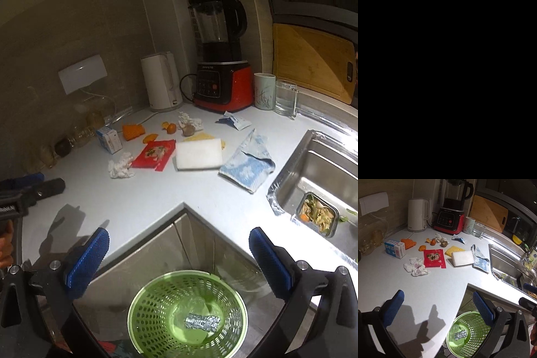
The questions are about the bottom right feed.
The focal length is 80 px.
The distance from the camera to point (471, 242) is 566 millimeters.
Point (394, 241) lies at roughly 314 millimeters from the camera.
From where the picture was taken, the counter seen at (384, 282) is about 242 millimeters away.
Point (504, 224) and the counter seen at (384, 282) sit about 1059 millimeters from each other.
